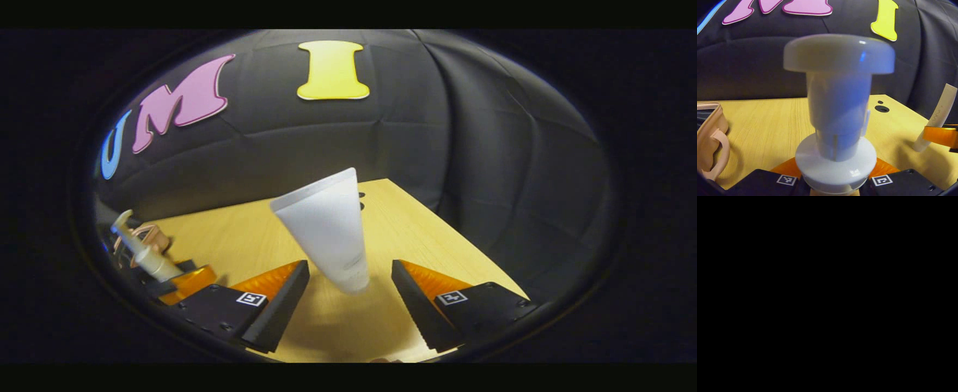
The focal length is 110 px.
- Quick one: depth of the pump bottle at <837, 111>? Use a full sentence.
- The estimated depth of the pump bottle at <837, 111> from the camera is 4.9 cm.
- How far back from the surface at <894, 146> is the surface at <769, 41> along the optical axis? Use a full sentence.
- The surface at <769, 41> is farther from the camera than the surface at <894, 146> by 4.5 cm.
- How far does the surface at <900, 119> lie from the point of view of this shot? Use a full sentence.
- Seen from the camera, the surface at <900, 119> lies at a depth of 33.4 cm.
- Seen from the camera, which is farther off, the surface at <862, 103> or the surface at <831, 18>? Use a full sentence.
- Of the surface at <862, 103> and the surface at <831, 18>, the one sitting further away is the surface at <831, 18>.
